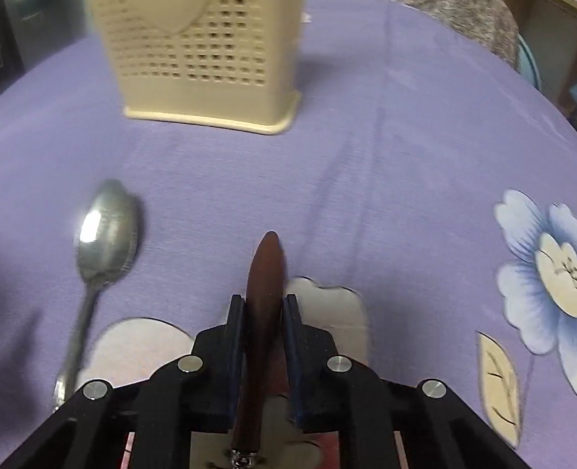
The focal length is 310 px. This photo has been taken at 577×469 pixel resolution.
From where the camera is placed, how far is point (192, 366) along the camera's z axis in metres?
0.07

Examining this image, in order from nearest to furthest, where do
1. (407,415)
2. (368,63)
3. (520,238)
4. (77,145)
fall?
1. (407,415)
2. (520,238)
3. (77,145)
4. (368,63)

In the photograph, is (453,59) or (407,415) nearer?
(407,415)

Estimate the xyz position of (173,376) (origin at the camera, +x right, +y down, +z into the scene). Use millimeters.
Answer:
(-29, 37, 70)

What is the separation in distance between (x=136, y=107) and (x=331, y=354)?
0.22 meters

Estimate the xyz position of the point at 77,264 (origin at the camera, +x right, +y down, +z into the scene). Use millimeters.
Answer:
(-105, 16, 130)

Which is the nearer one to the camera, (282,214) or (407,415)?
(407,415)

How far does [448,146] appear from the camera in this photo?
0.20 metres

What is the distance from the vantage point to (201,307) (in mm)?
129

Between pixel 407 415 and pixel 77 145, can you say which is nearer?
pixel 407 415

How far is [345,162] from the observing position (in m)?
0.18

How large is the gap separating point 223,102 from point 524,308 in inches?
8.62

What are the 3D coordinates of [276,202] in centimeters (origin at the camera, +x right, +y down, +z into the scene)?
(-0.6, -1.7, 16.3)

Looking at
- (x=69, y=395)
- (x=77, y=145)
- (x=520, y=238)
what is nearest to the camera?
(x=69, y=395)

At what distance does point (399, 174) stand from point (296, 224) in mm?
76

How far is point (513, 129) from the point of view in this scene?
0.738 feet

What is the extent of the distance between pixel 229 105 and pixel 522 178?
0.22 meters

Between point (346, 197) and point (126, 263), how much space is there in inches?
4.64

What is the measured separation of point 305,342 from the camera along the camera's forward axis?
91 millimetres

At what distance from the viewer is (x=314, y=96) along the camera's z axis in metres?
0.23

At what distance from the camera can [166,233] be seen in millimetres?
149

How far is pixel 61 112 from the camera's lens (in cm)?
21.4

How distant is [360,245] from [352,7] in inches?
16.49
